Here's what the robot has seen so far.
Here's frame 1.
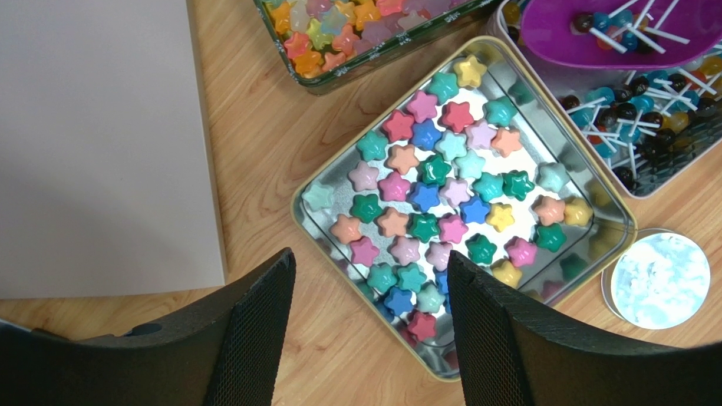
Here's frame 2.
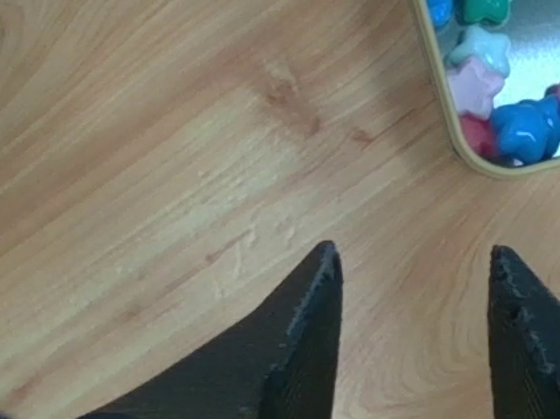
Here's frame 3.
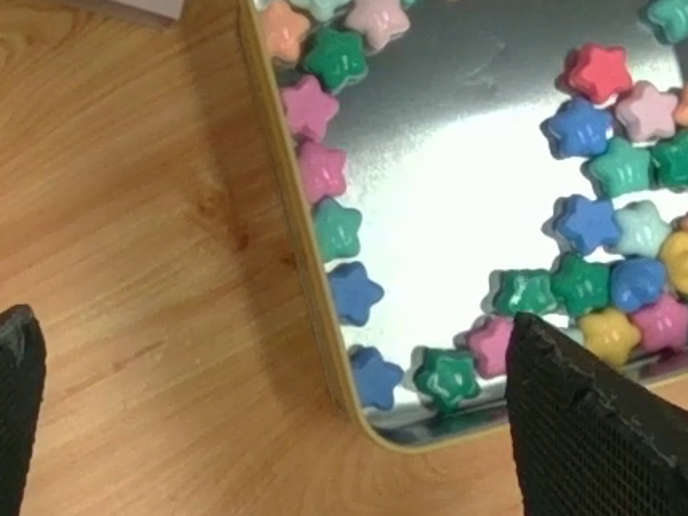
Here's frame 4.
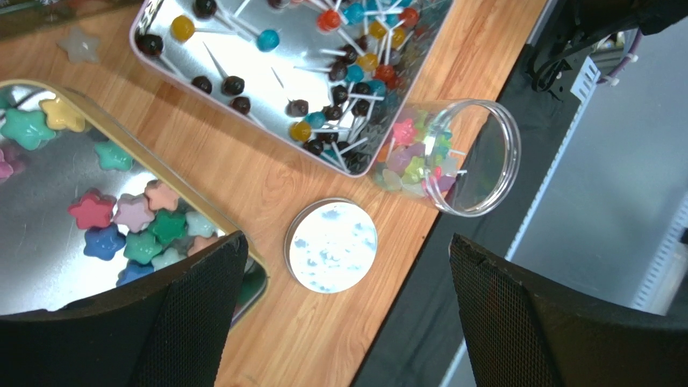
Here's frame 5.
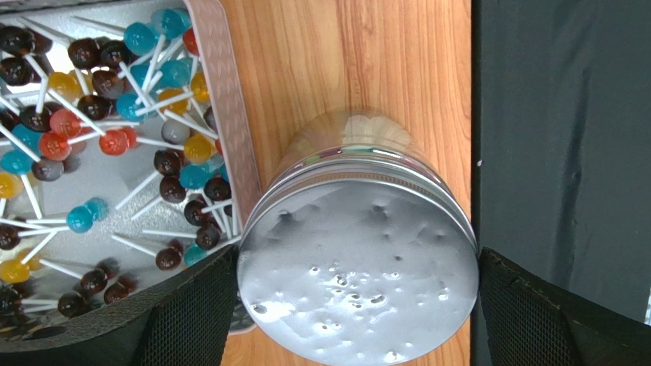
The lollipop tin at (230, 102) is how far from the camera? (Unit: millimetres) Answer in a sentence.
The camera is 208 millimetres from the lollipop tin at (230, 102).
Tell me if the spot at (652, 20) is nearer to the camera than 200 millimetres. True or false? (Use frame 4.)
false
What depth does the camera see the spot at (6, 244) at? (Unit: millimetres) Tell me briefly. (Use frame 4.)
Roughly 216 millimetres from the viewpoint.
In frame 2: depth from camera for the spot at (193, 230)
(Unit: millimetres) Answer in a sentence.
The spot at (193, 230) sits about 352 millimetres away.
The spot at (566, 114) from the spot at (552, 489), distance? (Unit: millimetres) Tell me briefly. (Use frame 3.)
Close to 296 millimetres.
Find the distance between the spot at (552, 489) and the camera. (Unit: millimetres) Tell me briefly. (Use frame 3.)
Looks like 126 millimetres.
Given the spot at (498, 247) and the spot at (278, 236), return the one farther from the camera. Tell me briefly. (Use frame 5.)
the spot at (498, 247)
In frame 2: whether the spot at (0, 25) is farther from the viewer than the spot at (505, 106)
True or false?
true
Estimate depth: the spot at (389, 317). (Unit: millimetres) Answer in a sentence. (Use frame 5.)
I'd estimate 134 millimetres.
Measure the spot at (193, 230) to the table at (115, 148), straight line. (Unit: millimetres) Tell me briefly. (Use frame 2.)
Estimated: 45 millimetres.
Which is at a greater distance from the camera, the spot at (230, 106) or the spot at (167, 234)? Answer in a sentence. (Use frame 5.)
My answer is the spot at (167, 234).
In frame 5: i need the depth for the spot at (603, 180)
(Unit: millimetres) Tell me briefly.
234 millimetres or so.
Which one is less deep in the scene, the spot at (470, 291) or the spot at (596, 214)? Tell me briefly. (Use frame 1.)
The spot at (470, 291).
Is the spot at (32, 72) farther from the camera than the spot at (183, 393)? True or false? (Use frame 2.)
true
